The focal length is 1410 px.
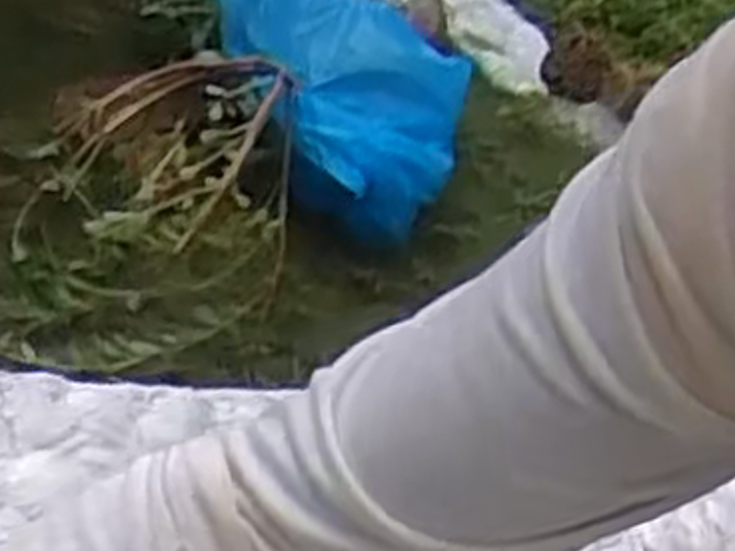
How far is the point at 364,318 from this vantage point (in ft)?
3.337

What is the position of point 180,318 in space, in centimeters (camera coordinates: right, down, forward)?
(-11.9, 2.8, 89.4)

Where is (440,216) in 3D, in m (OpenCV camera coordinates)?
(0.054, -0.044, 1.061)

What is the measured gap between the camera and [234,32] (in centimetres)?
98.7

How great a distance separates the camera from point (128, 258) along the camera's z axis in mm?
937

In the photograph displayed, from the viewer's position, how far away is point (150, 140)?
99.7cm

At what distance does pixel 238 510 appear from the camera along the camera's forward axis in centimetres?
39.6

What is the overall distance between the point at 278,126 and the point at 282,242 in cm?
8.1

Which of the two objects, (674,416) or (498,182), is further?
(498,182)

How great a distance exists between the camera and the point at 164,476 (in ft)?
1.339

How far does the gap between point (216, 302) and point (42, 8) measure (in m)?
0.272

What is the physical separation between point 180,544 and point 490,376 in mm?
109

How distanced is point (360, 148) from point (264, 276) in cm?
10.8

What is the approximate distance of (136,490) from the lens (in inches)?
16.02

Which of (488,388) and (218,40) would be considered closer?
(488,388)

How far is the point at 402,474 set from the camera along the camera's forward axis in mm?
355

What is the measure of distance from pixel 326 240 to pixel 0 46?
27.3cm

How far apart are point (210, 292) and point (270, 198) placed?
89 millimetres

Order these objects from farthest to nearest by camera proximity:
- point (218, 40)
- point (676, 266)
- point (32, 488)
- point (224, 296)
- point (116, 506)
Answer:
point (218, 40), point (224, 296), point (32, 488), point (116, 506), point (676, 266)

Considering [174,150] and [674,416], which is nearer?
[674,416]

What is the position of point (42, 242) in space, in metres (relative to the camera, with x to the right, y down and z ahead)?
(-0.218, -0.022, 0.932)

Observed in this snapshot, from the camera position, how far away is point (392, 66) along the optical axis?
3.342 ft

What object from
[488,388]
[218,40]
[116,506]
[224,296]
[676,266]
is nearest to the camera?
[676,266]
